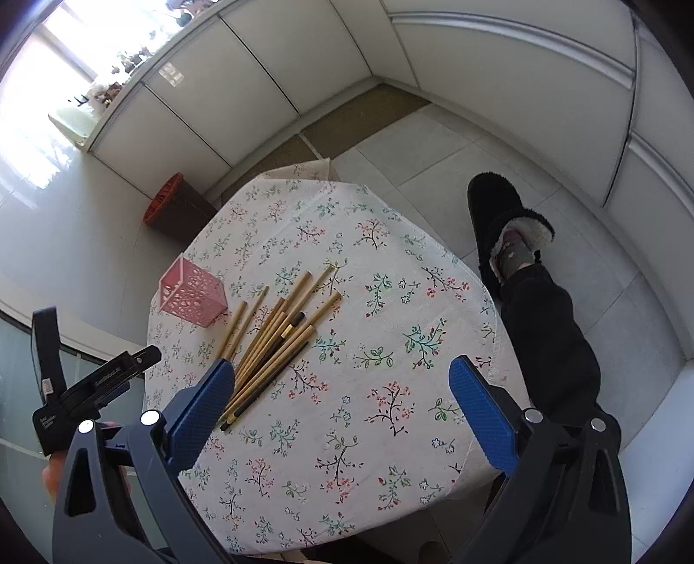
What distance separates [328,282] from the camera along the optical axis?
0.343 meters

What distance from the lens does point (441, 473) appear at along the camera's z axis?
193 millimetres

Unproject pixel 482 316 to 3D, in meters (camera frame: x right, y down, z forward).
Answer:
(0.145, 0.030, 0.248)

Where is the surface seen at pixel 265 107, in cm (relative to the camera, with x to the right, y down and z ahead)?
(-33.2, -77.3, 92.9)

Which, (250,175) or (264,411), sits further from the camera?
(250,175)

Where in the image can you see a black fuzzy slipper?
(498, 216)

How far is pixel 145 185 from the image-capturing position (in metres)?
0.939

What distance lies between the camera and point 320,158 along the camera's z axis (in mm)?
935

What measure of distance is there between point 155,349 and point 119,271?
759 millimetres

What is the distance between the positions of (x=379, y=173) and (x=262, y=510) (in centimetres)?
84.4

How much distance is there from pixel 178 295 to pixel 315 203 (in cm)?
26.4

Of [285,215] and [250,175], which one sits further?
[250,175]

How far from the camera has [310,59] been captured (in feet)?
2.662

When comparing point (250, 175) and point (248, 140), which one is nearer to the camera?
point (248, 140)

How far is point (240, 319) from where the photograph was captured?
39.5 centimetres

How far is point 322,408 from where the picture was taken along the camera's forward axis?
0.908 ft

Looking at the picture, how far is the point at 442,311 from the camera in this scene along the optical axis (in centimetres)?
26.0

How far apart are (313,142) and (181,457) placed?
3.785 ft
